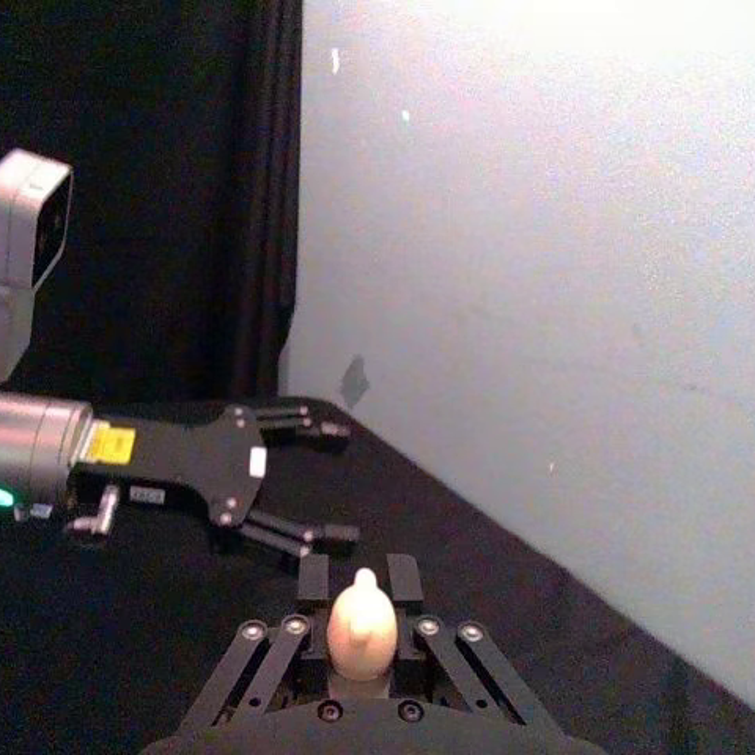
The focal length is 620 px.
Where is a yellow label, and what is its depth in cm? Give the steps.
Pixel: (114, 444)
Opposite edges: (90, 441), (132, 449)
Size in pixels = √((132 - 90)² + (449 - 441)²) = 43 px
Actual size ≈ 2.2 cm
Depth = focal length · actual size / size in pixels = 620 · 2.2 / 43 = 31.7 cm
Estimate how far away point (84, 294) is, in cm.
90.4
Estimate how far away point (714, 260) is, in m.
0.393
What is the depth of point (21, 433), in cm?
30.7
